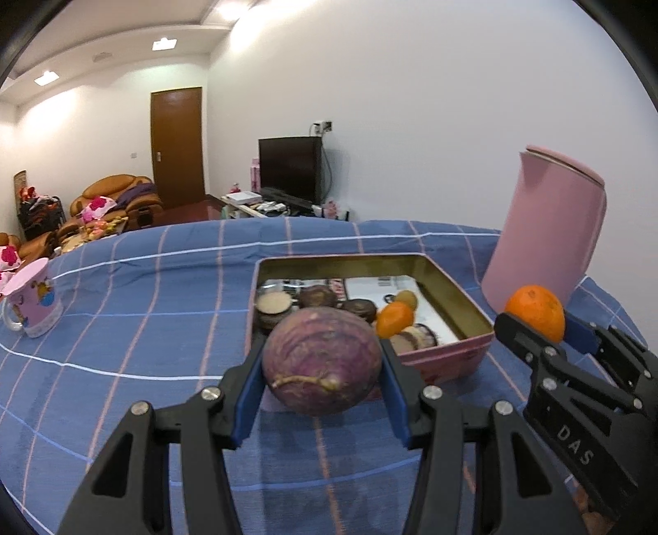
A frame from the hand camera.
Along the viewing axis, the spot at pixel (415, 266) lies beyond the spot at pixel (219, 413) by 236 mm.
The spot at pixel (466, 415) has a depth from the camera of 67 mm.
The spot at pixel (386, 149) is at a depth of 1199 mm.
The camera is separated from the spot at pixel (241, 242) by 309 mm.
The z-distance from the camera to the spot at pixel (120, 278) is 275 mm.
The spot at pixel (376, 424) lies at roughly 158 mm from the camera.
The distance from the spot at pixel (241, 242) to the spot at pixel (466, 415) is 301 mm.
